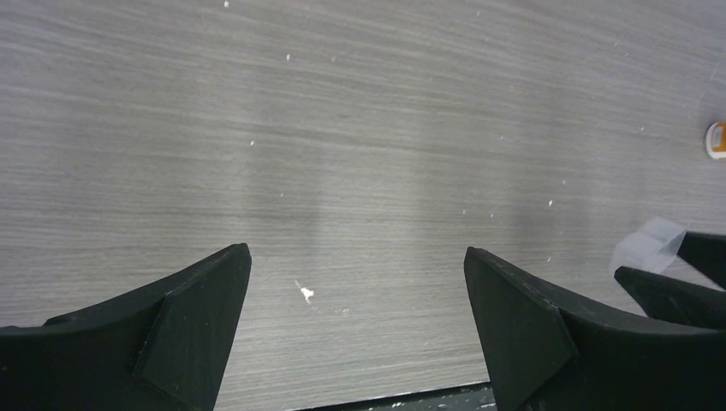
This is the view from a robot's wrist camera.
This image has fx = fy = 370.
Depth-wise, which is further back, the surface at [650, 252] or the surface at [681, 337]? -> The surface at [650, 252] is deeper.
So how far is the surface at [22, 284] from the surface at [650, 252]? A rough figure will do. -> About 437 millimeters, straight-line.
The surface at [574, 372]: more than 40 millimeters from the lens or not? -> yes
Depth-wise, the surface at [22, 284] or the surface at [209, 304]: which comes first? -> The surface at [209, 304] is nearer.
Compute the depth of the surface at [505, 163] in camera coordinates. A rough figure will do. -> It's roughly 373 millimeters from the lens.
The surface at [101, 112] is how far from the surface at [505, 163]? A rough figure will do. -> Around 344 millimeters.
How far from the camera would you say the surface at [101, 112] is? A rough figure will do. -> Somewhere near 244 millimeters.
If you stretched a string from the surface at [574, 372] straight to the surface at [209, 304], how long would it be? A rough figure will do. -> I get 97 millimeters.
